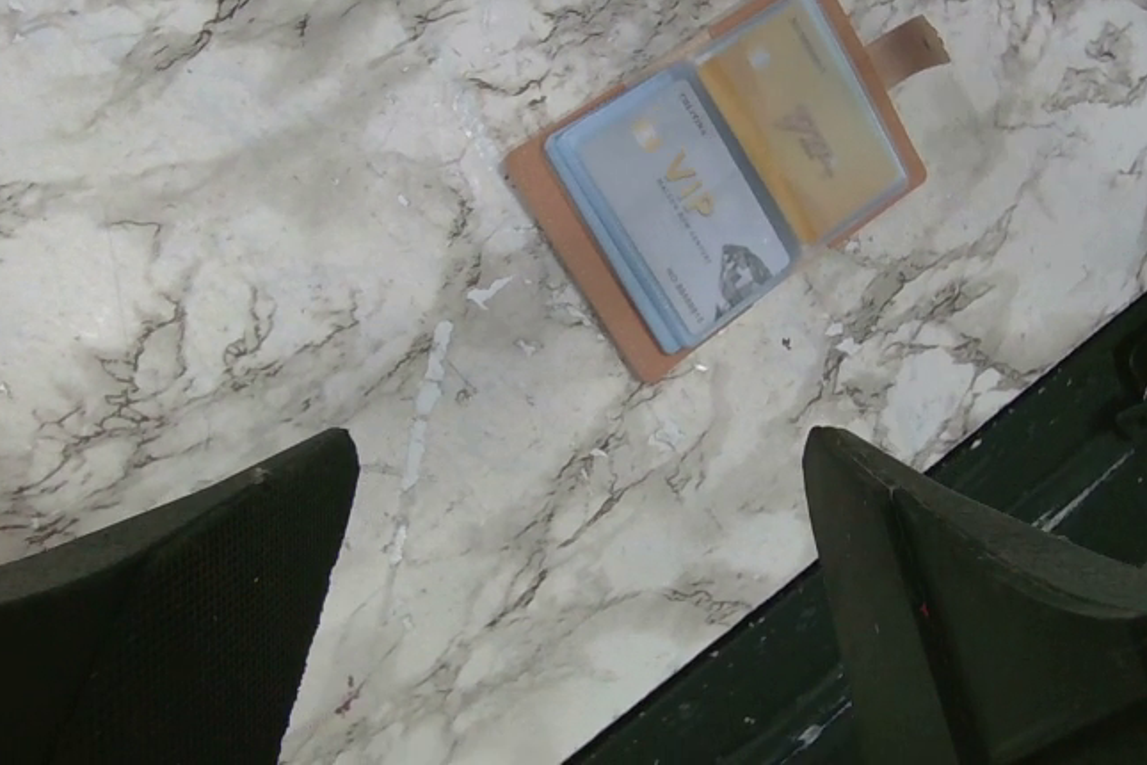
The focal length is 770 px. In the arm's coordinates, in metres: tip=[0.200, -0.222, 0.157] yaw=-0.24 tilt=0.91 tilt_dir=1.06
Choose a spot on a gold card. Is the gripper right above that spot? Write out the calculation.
Gold card: at (790, 96)
Where the gripper would land: (464, 393)
Offset right in the picture ~ 0.128 m
Offset up in the picture ~ 0.119 m
Picture right, in the arm's axes = (cos(yaw), sin(yaw)) = (cos(-0.24), sin(-0.24)) = (0.971, -0.238)
Picture up, in the arm's axes = (-sin(yaw), cos(yaw)) = (0.238, 0.971)
Move = offset right * picture right + offset up * picture up = 0.128 * (0.971, -0.238) + 0.119 * (0.238, 0.971) = (0.153, 0.085) m
Goal = tip + move = (0.200, -0.222) + (0.153, 0.085) = (0.353, -0.137) m
Distance to move = sqrt(0.153**2 + 0.085**2) = 0.175 m
Lined up (within 0.02 m)? 0.175 >= 0.02, so no
